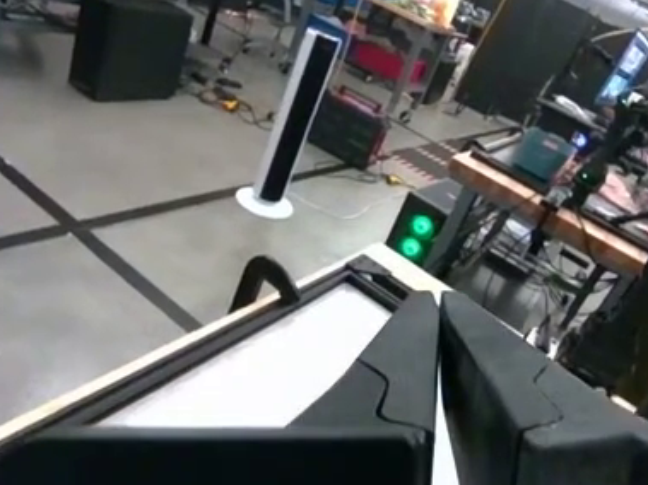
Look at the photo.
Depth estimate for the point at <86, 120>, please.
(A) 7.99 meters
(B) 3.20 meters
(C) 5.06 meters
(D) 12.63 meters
B

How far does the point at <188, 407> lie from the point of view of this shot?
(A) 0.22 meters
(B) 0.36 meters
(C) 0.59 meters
C

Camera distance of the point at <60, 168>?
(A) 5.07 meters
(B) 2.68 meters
B

